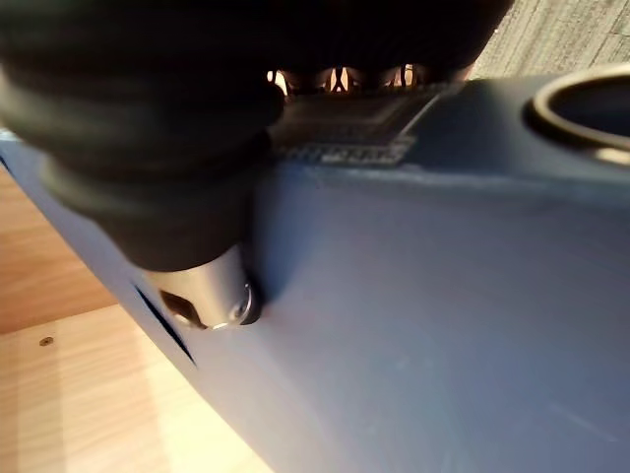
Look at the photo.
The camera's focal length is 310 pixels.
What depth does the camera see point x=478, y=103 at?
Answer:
Approximately 2.4 inches.
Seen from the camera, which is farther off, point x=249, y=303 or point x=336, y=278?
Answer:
Point x=249, y=303.
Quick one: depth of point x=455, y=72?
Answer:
Approximately 3.1 inches.
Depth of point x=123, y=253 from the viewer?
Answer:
Approximately 2.8 inches.
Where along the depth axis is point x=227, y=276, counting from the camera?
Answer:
Approximately 3.1 inches.
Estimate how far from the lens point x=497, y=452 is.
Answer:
Approximately 2.8 inches.
